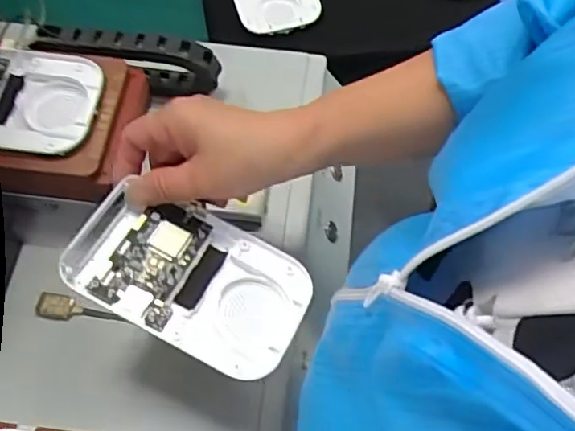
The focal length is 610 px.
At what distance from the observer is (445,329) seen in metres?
0.194

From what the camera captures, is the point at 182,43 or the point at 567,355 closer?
the point at 567,355

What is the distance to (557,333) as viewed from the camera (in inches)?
7.43

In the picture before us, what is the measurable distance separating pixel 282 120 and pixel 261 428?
241 millimetres

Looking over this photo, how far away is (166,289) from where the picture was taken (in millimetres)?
429

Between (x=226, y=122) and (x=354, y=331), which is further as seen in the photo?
(x=226, y=122)

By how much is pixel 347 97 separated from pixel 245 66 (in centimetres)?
34.6

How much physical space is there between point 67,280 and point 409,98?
25.9cm

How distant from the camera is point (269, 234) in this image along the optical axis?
57.9cm

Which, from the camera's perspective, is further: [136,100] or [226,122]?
[136,100]

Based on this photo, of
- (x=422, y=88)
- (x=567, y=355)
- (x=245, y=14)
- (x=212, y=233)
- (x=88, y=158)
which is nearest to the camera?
(x=567, y=355)

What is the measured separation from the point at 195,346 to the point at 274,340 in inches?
2.13

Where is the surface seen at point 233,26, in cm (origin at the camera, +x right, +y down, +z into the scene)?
(-7.4, -25.9, 84.0)

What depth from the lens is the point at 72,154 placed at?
20.40 inches

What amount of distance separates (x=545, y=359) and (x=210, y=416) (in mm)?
348

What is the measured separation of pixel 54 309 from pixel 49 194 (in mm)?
102

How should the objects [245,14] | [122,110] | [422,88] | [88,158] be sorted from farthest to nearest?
[245,14] > [122,110] > [88,158] > [422,88]

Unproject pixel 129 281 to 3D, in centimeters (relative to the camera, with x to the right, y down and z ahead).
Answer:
(-11.0, 4.5, 42.5)

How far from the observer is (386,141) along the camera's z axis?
0.423 meters

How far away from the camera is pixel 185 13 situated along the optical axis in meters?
1.217

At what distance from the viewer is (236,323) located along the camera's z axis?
42.3cm

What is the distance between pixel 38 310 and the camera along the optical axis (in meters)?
0.538

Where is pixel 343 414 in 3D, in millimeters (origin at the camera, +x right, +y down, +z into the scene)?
(27, 94, 289)
